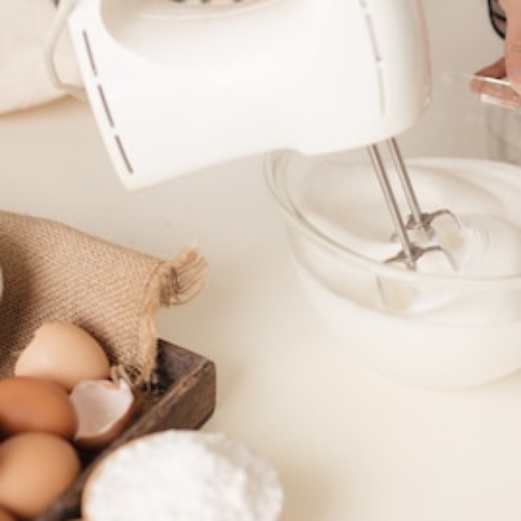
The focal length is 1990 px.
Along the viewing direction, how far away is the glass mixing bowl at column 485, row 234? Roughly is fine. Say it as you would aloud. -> Forty-three inches.
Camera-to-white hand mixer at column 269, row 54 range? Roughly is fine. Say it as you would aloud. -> Forty inches.
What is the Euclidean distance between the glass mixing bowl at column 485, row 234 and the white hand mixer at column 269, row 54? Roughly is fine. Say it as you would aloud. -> Seven inches.
